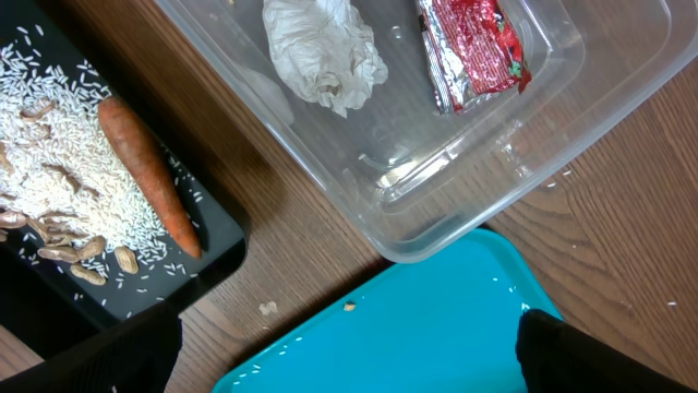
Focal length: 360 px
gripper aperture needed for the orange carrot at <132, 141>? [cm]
Close to 2.2 centimeters.
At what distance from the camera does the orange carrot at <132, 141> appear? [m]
It's 0.234 meters away.
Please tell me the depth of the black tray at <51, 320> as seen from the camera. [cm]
Close to 27.7 centimeters.
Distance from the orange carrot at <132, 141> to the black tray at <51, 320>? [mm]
About 168 millimeters apart.
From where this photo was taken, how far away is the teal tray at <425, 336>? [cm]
30.9 centimeters.
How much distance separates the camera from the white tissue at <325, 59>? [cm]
It's 20.9 centimeters away.
